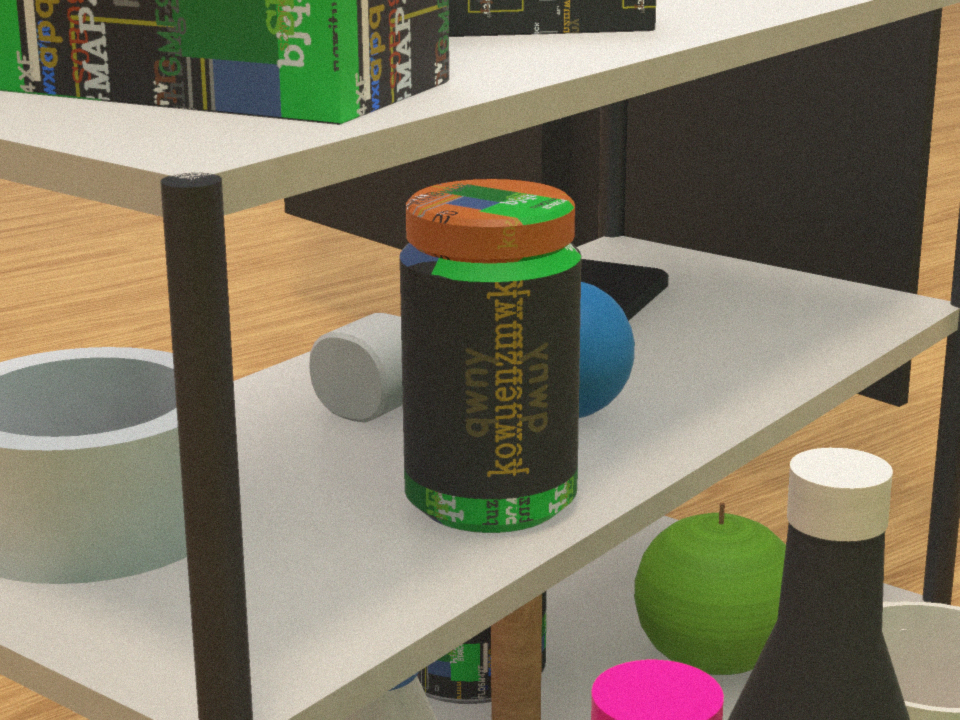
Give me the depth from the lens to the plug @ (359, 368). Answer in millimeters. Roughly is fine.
685mm
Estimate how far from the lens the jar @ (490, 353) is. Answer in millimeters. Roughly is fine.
570mm
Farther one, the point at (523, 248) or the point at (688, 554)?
the point at (688, 554)
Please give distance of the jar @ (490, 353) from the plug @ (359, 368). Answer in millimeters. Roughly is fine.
126mm
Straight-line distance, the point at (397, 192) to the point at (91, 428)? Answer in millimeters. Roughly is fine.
614mm
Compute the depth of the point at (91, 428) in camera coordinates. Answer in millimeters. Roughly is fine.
639mm
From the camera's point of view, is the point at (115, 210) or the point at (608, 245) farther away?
the point at (115, 210)
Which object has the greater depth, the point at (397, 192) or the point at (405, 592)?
the point at (397, 192)
